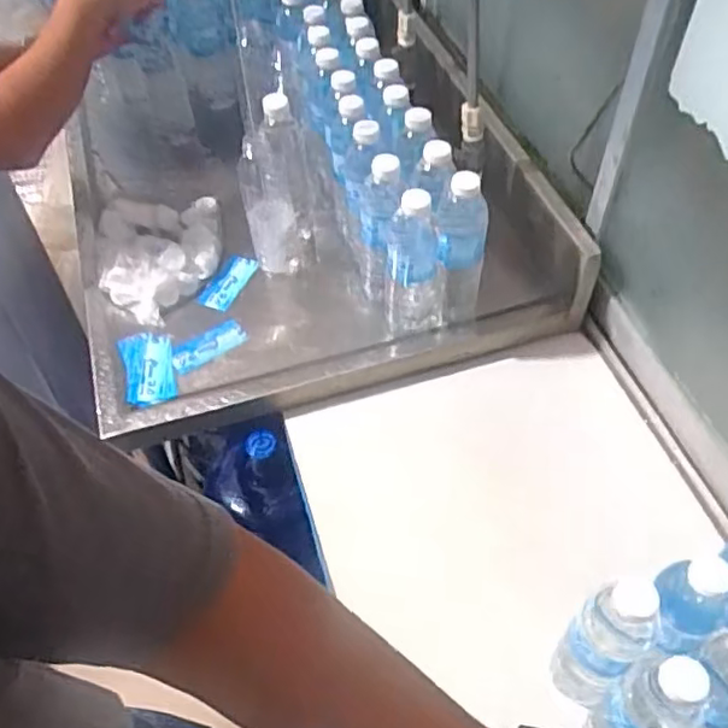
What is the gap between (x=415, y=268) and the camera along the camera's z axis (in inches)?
31.70

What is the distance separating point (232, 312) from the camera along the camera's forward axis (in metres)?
0.956

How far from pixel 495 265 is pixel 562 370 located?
17.4 centimetres

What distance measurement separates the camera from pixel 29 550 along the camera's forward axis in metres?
0.290

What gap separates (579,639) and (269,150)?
25.12 inches

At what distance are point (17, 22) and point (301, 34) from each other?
41.85 inches

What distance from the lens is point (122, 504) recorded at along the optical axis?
0.337 meters

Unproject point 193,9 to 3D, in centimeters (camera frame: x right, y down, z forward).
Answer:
(-25.9, -54.0, 109.4)

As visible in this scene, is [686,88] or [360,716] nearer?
[360,716]

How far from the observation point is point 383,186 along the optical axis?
0.849 metres

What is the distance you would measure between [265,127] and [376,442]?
0.416 m

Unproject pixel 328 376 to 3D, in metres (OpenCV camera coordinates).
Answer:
(-0.044, 0.015, 0.881)

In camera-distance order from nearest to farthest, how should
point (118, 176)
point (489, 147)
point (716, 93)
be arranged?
point (716, 93)
point (489, 147)
point (118, 176)

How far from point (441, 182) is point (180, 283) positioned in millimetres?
369

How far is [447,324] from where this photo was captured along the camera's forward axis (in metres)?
0.921

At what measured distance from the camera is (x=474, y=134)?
88.3 centimetres

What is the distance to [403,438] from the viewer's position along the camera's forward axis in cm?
91.4

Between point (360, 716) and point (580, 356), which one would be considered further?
point (580, 356)

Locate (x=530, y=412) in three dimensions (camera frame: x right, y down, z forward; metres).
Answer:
(0.208, 0.061, 0.897)

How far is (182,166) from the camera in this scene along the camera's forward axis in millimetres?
1130

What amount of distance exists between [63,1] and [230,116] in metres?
0.324

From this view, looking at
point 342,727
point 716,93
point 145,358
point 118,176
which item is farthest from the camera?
point 118,176

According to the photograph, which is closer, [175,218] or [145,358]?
[145,358]
